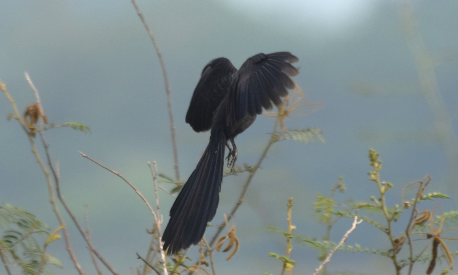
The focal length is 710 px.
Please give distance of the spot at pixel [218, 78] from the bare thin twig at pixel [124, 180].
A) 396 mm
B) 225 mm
A

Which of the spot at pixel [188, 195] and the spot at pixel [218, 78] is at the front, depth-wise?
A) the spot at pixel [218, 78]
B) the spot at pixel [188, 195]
B

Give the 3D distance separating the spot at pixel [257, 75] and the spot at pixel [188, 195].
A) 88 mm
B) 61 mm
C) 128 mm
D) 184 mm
D

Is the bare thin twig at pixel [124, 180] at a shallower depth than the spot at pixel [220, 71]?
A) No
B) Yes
B

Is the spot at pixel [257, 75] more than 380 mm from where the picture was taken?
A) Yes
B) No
A

